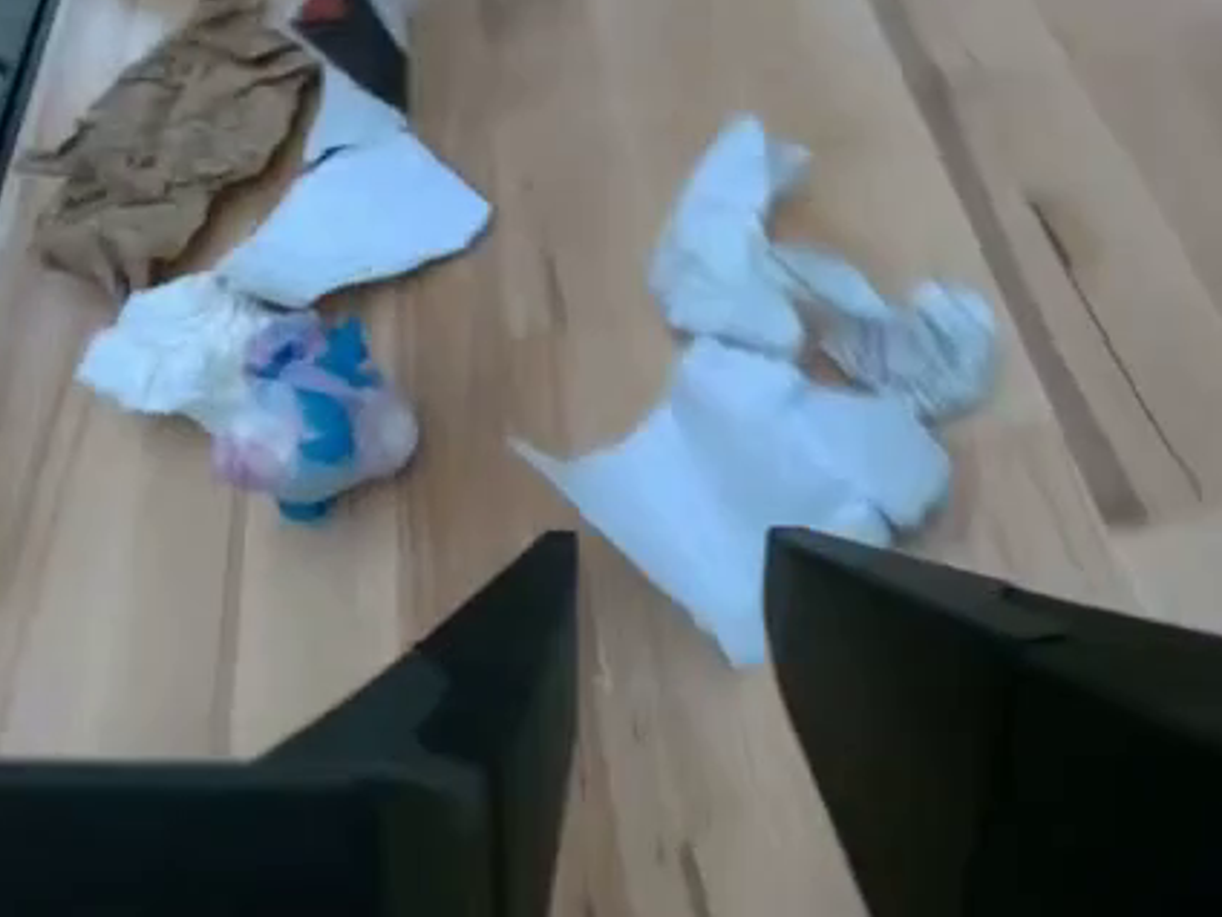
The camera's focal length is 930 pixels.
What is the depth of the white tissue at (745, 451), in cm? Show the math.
True span ≈ 6.0 cm
Opposite edges: (635, 563), (811, 385)
Span in pixels = √((811 − 635)² + (563 − 385)²) = 250 px
Distance = focal length × true span ÷ span in pixels = 930 × 6.0 ÷ 250 = 22.3 cm
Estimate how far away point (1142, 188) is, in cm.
24.6
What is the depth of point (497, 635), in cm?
7.8
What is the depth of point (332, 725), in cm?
6.4
